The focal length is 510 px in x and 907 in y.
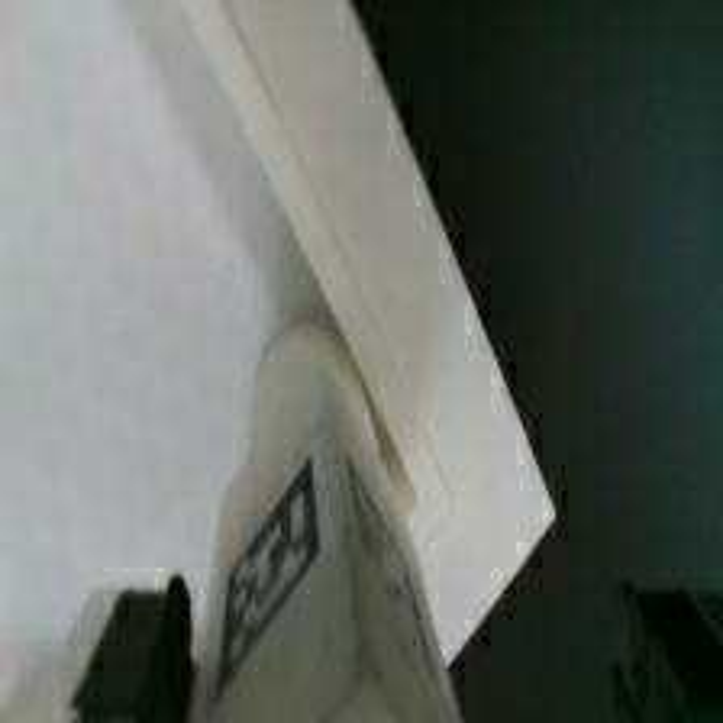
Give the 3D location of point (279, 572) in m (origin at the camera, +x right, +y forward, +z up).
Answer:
(-0.012, 0.073, -0.017)

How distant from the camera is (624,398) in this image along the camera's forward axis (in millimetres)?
166

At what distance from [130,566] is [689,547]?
184 millimetres

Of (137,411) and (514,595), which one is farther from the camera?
(514,595)

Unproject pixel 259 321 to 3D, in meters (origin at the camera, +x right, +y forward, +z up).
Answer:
(-0.030, 0.142, 0.005)

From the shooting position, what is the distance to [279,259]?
140 mm

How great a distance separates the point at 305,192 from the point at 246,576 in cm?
5.2

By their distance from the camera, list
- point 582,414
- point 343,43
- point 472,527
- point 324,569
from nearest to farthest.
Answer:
point 324,569, point 343,43, point 472,527, point 582,414

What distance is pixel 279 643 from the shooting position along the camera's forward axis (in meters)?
0.07

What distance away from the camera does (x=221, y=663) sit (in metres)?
0.07

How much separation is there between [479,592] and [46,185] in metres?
0.13

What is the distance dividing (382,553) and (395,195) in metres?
0.05

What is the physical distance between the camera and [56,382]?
5.39 inches

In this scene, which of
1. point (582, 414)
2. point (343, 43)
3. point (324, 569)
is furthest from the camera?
point (582, 414)

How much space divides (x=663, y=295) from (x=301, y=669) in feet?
0.47

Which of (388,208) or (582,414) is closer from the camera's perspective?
(388,208)

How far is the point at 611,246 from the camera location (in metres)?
0.16

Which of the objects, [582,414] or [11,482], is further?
[582,414]

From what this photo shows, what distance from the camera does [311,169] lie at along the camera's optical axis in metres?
0.11

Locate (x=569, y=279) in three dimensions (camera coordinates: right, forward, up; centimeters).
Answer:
(6.2, 15.7, 1.3)

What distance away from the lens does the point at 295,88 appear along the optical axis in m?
0.11

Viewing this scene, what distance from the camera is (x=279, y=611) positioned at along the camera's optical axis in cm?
6.8
